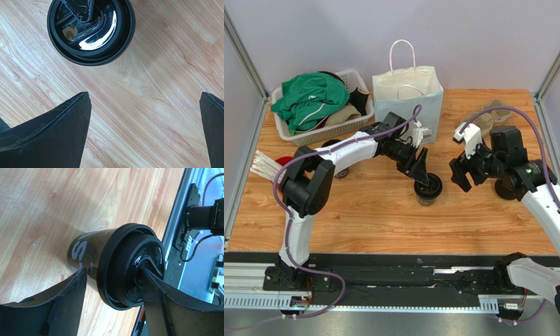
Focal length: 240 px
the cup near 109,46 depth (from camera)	23.3 cm
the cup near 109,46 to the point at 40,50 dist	15.4 cm
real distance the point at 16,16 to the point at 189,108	27.9 cm
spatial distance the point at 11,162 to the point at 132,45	28.7 cm
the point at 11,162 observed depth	6.9 cm
